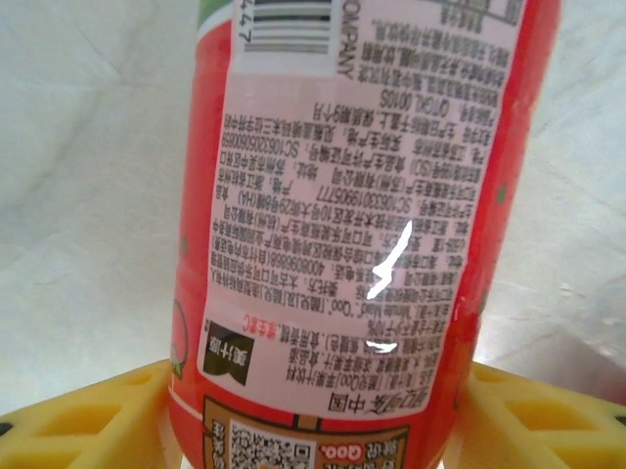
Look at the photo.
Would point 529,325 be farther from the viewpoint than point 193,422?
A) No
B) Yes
B
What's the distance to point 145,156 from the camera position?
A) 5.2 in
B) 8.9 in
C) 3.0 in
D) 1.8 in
A
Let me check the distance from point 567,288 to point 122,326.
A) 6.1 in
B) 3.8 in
A
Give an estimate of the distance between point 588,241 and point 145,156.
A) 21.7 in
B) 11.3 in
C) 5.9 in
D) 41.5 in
C
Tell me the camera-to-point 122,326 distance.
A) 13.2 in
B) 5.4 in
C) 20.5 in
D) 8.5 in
B
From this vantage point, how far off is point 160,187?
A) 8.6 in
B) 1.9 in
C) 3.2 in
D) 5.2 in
D
